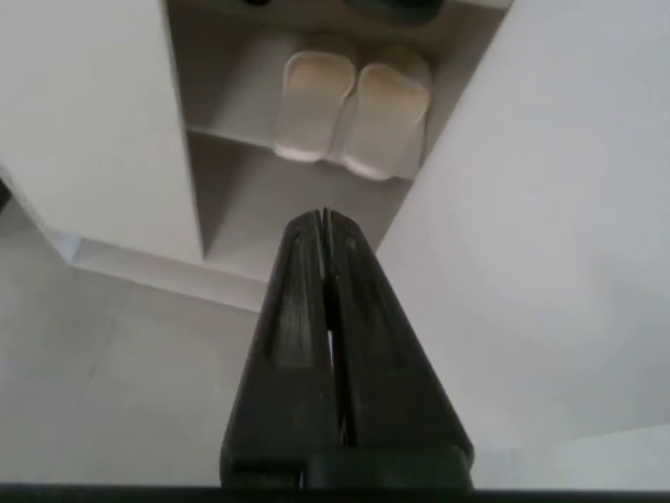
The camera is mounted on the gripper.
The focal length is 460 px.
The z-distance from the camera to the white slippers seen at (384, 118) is 22.7 inches.
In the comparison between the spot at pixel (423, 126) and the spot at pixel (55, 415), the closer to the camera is the spot at pixel (423, 126).
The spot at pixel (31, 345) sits 31.2 inches from the camera.
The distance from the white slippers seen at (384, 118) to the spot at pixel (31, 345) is 29.2 inches.
